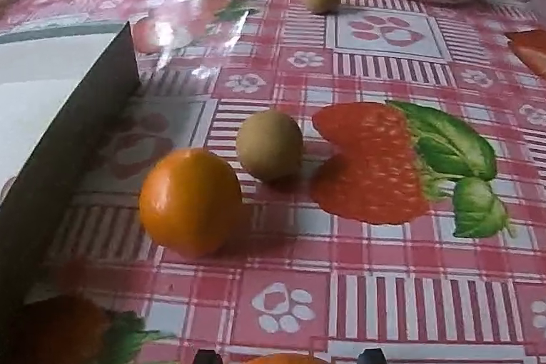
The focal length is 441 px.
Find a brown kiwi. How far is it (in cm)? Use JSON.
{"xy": [269, 143], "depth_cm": 15.9}
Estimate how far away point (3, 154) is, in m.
0.182
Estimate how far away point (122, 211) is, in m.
0.166
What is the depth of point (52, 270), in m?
0.150
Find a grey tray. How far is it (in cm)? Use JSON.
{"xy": [14, 217], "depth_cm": 12.8}
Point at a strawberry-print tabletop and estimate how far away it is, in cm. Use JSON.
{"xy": [428, 275], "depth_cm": 15.0}
